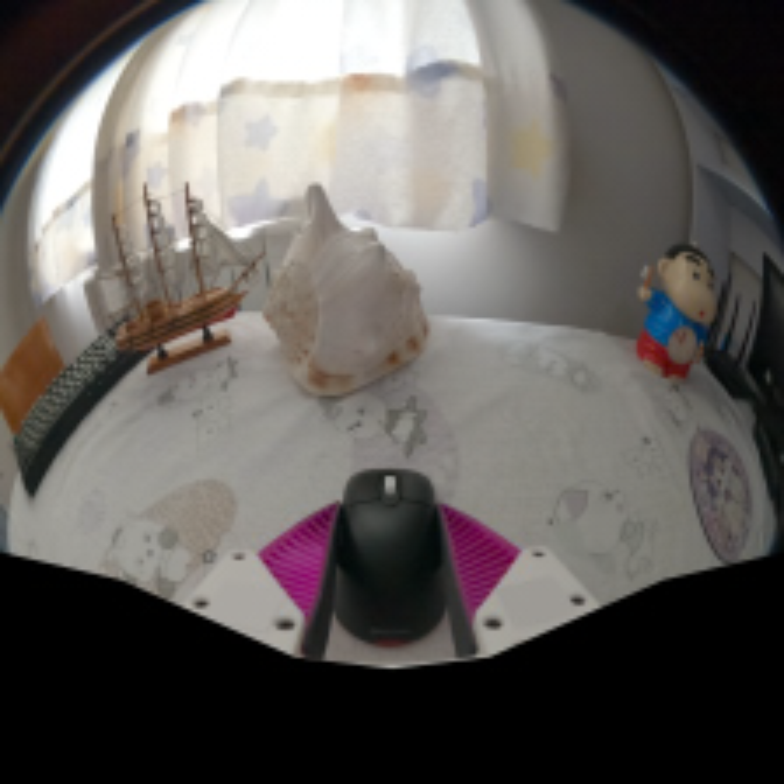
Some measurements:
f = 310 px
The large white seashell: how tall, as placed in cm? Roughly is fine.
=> I'd say 15 cm.
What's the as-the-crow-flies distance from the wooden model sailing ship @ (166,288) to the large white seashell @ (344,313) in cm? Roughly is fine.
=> Just about 24 cm.
